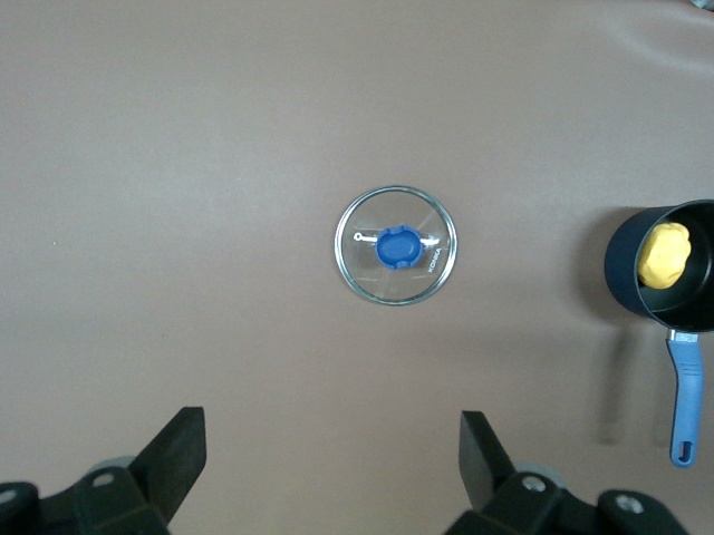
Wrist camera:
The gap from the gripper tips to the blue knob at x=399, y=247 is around forty-one centimetres.
